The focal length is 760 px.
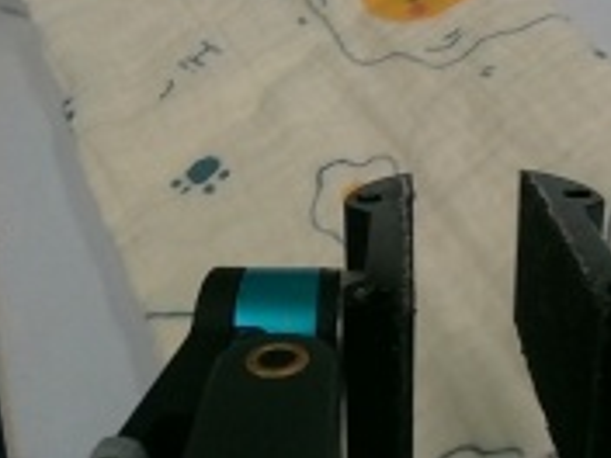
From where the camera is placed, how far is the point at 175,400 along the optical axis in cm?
7.3

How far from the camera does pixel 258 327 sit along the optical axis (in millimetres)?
80

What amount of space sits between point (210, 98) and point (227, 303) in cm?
17.0

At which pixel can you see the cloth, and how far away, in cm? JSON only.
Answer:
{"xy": [348, 39], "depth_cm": 23.5}

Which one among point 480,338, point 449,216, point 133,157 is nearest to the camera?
point 480,338

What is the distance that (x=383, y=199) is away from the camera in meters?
0.094

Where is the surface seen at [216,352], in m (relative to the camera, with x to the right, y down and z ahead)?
(-0.009, 0.012, 0.078)

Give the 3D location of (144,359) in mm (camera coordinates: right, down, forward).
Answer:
(-40, 32, 194)

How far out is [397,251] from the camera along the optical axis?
83mm

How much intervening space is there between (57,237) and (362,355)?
171 mm

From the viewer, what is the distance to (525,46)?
19.6 centimetres

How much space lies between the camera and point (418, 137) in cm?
20.5

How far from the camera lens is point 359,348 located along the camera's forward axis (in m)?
0.076

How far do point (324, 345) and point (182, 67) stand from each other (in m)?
0.202

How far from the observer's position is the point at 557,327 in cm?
8.7

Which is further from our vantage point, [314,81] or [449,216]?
[314,81]

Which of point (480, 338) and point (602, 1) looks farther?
point (602, 1)

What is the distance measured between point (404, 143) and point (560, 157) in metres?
0.045
